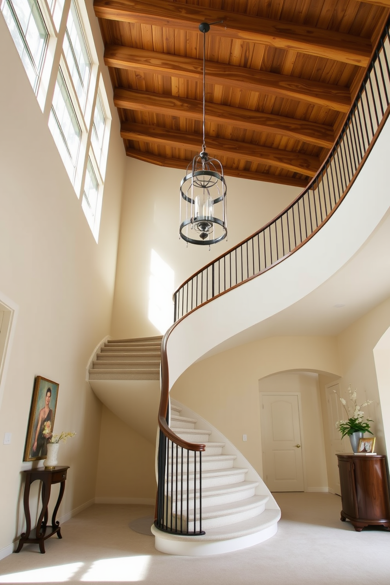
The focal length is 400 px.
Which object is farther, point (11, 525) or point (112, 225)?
point (112, 225)

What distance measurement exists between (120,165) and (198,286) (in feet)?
10.7

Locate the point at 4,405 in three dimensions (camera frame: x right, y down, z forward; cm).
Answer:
(-170, 100, 354)

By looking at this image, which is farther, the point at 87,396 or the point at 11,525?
the point at 87,396

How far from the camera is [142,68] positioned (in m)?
6.95

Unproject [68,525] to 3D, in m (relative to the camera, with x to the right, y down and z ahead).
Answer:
(-1.55, 2.85, 4.85)

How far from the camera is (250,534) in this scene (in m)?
3.98

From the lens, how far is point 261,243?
28.6ft

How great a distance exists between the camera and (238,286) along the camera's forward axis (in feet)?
19.9

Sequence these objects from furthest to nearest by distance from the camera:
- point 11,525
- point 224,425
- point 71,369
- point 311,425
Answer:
point 311,425 > point 224,425 > point 71,369 > point 11,525

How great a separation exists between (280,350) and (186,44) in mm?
5573

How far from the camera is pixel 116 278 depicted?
849 centimetres

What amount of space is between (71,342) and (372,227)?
4.01 meters

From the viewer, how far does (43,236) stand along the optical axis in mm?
4363

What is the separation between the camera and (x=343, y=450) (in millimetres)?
7129

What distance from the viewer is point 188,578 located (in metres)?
3.10

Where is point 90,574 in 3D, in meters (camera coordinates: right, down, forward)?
(-0.83, 2.24, 3.16)

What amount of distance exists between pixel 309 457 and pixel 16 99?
26.7 ft

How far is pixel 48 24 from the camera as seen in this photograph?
463 centimetres

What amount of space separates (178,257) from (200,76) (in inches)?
138

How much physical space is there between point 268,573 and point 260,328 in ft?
11.9

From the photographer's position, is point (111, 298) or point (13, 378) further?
point (111, 298)

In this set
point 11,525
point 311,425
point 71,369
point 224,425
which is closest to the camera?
point 11,525
